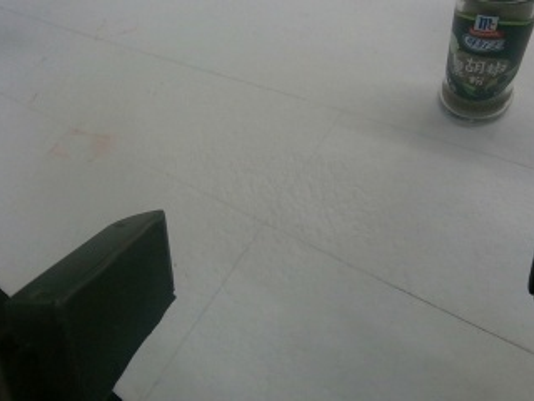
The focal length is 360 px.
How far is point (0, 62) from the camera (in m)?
0.352
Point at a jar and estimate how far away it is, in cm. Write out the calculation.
Position in the image: (486, 57)
Opposite edges: (448, 50), (519, 63)
Size in pixels = √((519 − 448)² + (63 − 50)²) = 72 px
Actual size ≈ 3.5 cm
Distance = focal length × actual size / size in pixels = 360 × 3.5 / 72 = 17.5 cm
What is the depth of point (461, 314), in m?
0.164
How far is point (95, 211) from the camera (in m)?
0.235
